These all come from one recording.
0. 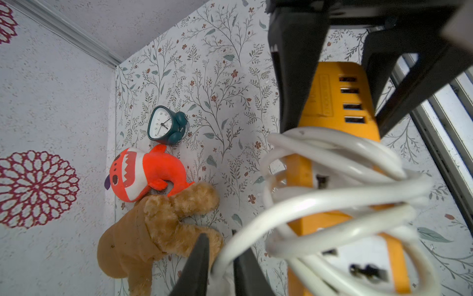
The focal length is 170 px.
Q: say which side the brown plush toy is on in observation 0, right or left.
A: left
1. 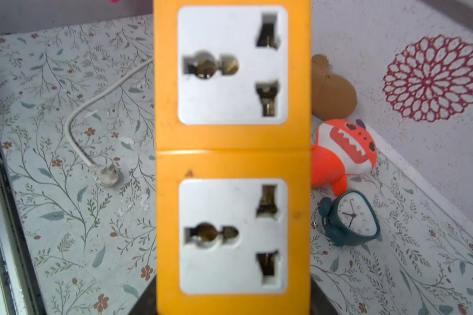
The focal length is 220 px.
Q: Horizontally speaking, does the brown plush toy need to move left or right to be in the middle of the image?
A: left
